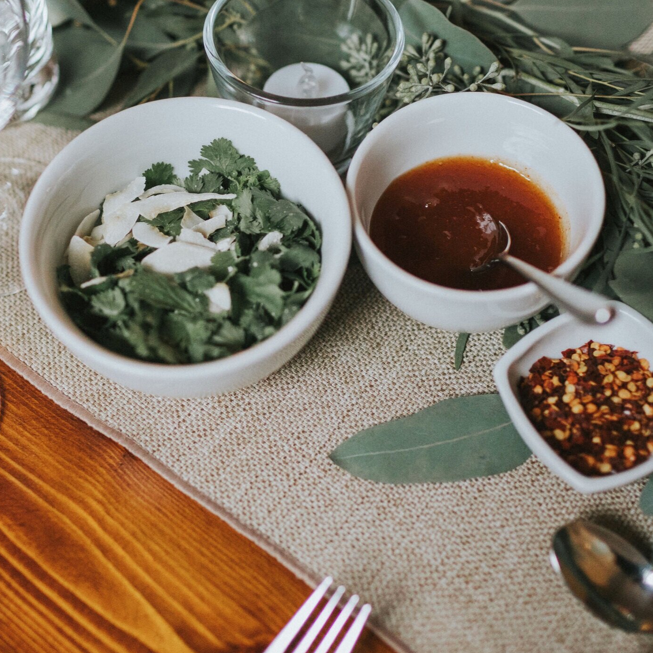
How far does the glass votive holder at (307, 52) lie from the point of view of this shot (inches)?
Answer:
21.4 in
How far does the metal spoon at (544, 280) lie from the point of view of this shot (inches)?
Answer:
16.5 in
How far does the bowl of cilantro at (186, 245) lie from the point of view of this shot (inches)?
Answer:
17.4 in
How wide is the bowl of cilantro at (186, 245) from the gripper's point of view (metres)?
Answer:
0.140 m
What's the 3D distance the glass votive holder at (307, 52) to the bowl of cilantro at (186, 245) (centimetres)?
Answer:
15.5 cm
